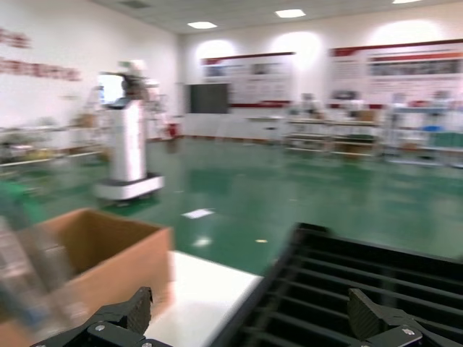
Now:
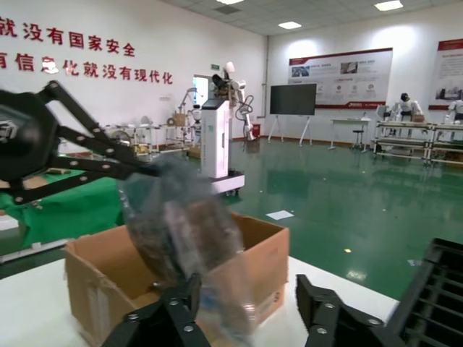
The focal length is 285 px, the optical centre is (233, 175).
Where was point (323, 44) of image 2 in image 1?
[234, 45]
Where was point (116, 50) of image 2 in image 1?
[2, 40]
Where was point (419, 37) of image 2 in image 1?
[319, 43]
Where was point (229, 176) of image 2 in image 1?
[146, 178]
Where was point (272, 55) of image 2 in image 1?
[186, 54]
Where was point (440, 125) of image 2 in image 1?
[337, 121]
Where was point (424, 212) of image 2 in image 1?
[326, 198]
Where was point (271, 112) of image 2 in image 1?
[190, 111]
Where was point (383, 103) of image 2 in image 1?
[291, 102]
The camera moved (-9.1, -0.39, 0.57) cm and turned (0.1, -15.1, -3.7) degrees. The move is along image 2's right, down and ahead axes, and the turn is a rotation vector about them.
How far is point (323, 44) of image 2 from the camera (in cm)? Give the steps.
Same point in image 1: (234, 45)
Lens distortion: small
With the camera's turn undone = (234, 45) rotated by (-0.1, 15.1, 3.7) degrees = (320, 43)
Shift in x = 320 - 323 = -3 px, too small to triangulate
Depth by eye ≈ 748.1 cm
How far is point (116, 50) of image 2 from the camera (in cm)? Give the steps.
Same point in image 1: (2, 40)
Lens distortion: small
With the camera's turn undone = (2, 40) rotated by (-0.1, 15.1, 3.7) degrees = (114, 50)
Shift in x = 114 - 116 = -2 px, too small to triangulate
Depth by eye ≈ 606.9 cm
